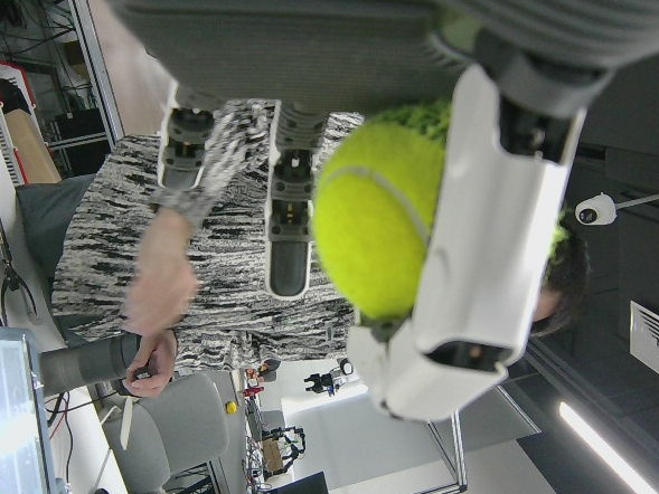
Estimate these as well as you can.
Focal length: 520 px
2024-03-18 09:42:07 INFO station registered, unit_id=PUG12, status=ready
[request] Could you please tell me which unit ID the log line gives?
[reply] The unit ID is PUG12.
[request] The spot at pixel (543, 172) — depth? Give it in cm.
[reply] 7.5 cm
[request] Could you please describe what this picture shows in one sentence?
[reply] A robotic hand holds a bright yellow-green tennis ball in front of a person in a black-and-white patterned top, with a cluttered indoor workspace behind them.
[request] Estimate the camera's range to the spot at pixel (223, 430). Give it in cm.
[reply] 218.5 cm
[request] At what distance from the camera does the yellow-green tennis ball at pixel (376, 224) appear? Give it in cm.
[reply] 10.3 cm
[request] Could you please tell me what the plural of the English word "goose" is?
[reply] It is "geese".
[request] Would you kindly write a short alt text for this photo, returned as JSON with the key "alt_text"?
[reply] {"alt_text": "Robotic fingers gripping a tennis ball, with a person in a patterned top in the background"}
